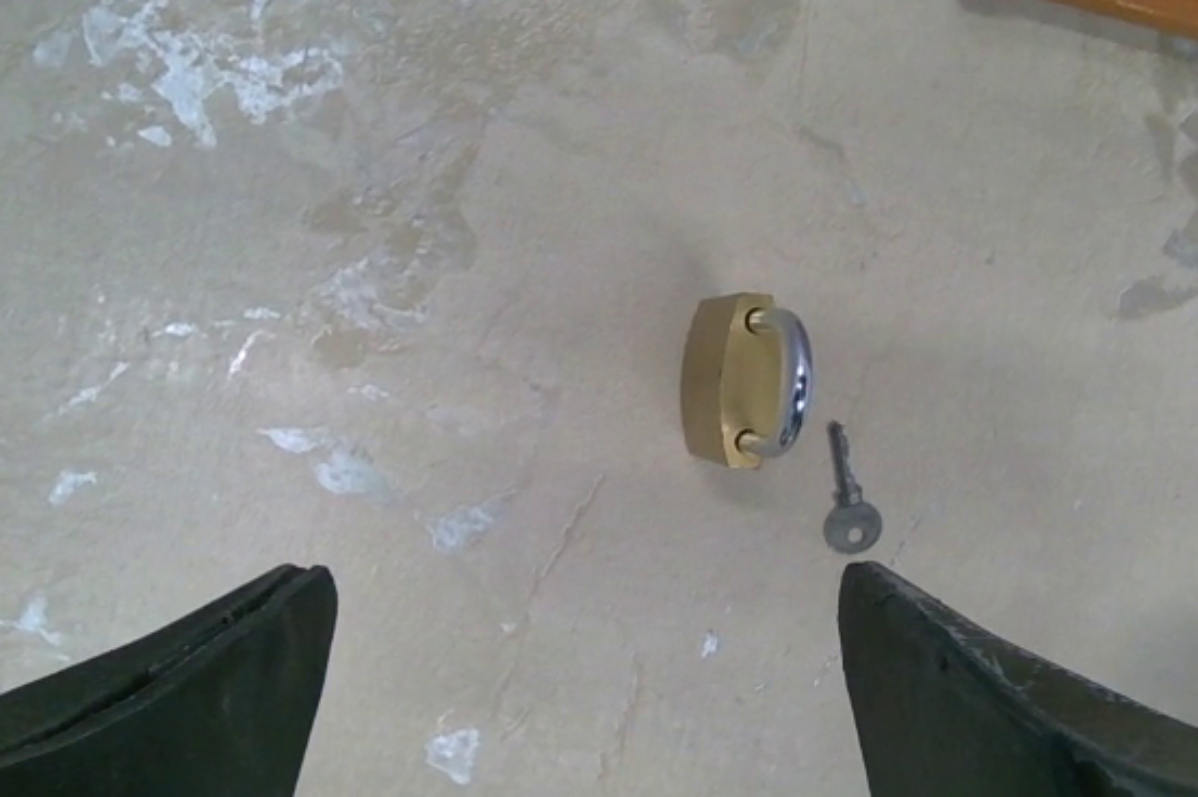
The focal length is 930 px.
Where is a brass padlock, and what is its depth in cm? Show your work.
Pixel: (748, 364)
Opposite edges: (746, 293), (746, 466)
Size in pixels = 466 - 293 = 173 px
Actual size ≈ 4.7 cm
Distance from the camera = focal length · actual size / size in pixels = 930 · 4.7 / 173 = 25.3 cm
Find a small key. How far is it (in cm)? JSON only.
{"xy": [850, 527], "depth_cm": 30.5}
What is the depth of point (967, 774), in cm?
9.3
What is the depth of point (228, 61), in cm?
25.6
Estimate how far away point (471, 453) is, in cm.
27.8
